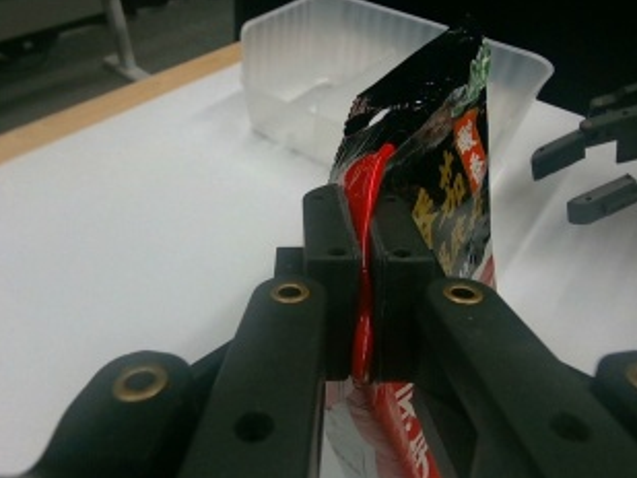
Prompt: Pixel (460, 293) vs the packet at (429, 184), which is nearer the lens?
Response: Pixel (460, 293).

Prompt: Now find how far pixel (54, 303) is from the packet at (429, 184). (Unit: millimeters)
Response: 259 mm.

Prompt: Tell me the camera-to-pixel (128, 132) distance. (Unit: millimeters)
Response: 417 mm.

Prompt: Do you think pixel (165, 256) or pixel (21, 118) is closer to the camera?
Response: Pixel (165, 256).

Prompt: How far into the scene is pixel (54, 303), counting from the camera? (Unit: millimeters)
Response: 284 mm.

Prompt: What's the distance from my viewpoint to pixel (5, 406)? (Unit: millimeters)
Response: 238 mm.

